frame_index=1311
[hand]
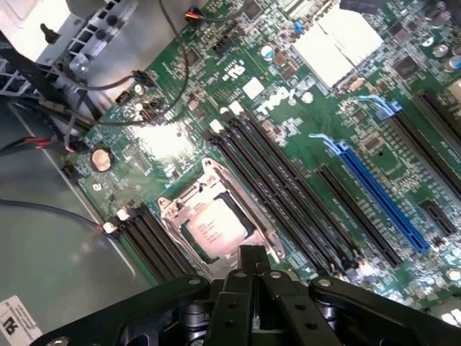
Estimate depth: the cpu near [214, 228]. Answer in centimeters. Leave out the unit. 23.6
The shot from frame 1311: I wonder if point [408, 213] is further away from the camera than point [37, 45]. yep
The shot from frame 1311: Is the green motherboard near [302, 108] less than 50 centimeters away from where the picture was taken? yep
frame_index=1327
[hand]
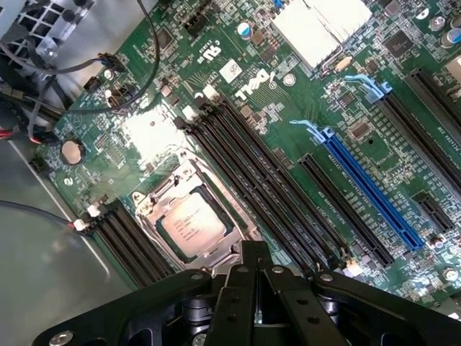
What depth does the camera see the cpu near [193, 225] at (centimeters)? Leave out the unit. 21.7
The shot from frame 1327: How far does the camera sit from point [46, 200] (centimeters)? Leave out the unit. 24.4
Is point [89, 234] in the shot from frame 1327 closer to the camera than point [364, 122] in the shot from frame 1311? nope
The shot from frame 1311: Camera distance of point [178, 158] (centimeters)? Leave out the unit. 24.4
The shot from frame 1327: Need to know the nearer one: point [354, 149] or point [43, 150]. point [354, 149]
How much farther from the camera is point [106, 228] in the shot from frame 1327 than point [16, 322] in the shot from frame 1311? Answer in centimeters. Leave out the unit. 7.6
